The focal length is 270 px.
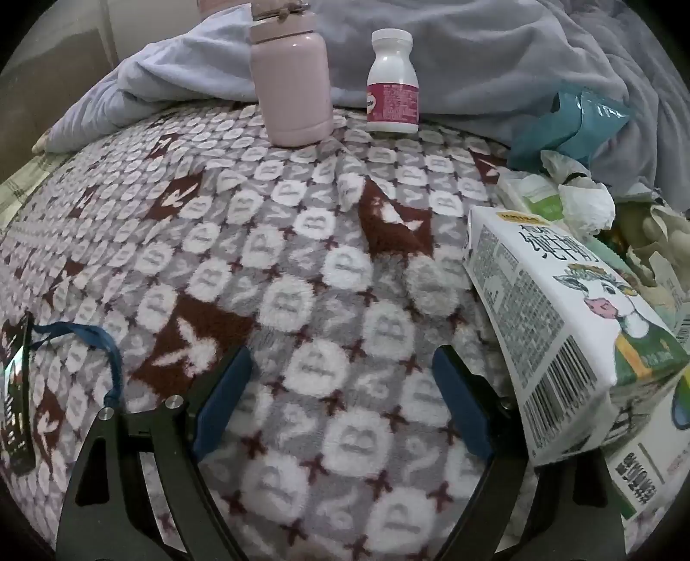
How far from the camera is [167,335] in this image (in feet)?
0.38

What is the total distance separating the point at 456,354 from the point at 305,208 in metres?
0.12

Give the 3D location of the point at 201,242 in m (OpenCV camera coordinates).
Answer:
(-0.090, -0.025, 0.153)

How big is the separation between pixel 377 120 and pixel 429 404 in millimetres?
223

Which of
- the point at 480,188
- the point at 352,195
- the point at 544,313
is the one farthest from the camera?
the point at 480,188

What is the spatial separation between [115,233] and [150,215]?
4.3 cm

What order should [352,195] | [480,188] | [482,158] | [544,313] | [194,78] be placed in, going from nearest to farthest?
[544,313] → [352,195] → [480,188] → [482,158] → [194,78]

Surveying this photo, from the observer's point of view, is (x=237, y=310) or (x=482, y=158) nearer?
(x=237, y=310)

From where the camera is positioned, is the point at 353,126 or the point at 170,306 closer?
the point at 170,306

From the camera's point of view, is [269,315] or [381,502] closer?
[381,502]

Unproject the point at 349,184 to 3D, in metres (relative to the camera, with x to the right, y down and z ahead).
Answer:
(0.005, -0.061, 0.160)

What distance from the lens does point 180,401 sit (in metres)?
0.07

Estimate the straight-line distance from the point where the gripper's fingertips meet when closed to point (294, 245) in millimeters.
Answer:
63

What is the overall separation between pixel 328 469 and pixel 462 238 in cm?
14.2

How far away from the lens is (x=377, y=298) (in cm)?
12.6

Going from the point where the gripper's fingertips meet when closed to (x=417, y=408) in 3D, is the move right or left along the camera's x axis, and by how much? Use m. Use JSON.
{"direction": "right", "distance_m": 0.031}

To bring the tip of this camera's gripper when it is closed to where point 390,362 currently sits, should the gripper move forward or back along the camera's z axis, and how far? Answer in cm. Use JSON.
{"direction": "back", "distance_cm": 2.3}

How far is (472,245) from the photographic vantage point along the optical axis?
0.386 ft

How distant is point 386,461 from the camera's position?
0.08 metres

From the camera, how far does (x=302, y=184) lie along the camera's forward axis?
0.593 ft

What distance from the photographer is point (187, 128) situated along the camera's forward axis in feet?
0.93

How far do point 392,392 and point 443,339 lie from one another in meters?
0.03

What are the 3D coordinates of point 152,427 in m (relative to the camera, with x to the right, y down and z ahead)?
(-0.056, 0.043, 0.056)

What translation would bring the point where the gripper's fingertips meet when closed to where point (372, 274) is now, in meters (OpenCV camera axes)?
(0.016, -0.038, 0.003)

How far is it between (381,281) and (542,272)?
7.8cm

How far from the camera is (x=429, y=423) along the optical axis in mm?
89

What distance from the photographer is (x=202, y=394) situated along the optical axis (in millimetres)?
73
